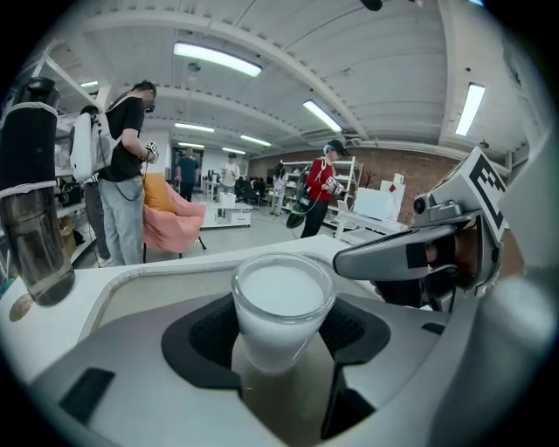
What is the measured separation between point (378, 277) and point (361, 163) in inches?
171.12

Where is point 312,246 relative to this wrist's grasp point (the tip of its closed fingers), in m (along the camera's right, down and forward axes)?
(0.083, 0.007, 0.237)

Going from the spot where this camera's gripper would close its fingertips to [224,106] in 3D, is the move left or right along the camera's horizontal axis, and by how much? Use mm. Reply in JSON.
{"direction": "left", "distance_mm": 1330}

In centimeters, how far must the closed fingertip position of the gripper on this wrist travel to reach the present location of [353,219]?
121.0

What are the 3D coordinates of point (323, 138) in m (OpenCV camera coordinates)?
(1.402, -2.670, 3.569)

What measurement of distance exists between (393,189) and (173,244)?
3.809 meters

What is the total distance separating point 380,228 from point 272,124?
3985 millimetres

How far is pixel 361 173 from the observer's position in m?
3.265

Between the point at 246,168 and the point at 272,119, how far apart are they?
8.732 ft

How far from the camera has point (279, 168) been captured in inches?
148.11

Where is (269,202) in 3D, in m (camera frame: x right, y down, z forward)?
(-0.366, -0.862, 5.315)

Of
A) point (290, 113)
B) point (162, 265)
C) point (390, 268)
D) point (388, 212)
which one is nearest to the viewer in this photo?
point (390, 268)

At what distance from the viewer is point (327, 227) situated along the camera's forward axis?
358.7 centimetres

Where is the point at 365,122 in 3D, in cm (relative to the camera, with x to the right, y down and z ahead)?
(216.7, -253.3, 245.2)

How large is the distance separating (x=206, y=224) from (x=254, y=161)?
433.7 centimetres

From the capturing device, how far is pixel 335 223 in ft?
11.736

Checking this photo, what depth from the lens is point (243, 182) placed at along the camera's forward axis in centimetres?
441.3

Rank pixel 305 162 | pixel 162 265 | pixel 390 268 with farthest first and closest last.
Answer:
pixel 305 162 > pixel 162 265 > pixel 390 268

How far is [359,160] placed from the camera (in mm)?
3311

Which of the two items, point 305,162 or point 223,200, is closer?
point 223,200

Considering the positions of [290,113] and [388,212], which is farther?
[290,113]

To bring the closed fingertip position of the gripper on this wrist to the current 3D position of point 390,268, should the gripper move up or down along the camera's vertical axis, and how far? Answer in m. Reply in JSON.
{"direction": "up", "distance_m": 0.020}

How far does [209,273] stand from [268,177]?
17.969 feet

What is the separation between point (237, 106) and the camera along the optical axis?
262.1 cm

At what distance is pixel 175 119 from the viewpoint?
3121 millimetres

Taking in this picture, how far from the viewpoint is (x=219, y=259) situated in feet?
0.727

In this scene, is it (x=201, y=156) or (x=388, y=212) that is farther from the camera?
(x=201, y=156)
